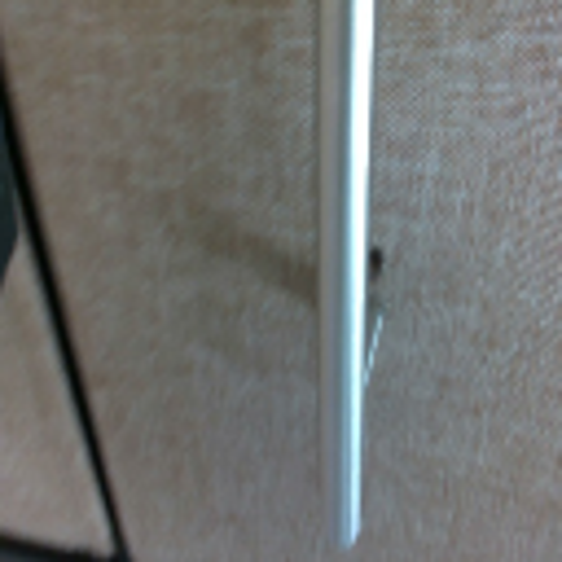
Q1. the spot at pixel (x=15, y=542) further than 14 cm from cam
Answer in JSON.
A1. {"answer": true}

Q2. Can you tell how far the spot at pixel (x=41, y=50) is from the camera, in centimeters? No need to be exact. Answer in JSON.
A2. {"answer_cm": 15}

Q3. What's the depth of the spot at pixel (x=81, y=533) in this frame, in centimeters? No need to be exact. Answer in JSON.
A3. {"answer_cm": 24}

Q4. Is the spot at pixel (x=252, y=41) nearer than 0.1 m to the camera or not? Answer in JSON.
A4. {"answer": false}

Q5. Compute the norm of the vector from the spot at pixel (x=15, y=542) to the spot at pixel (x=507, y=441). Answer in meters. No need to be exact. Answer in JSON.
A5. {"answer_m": 0.22}

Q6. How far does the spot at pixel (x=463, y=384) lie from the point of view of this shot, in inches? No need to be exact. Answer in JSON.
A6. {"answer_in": 7}

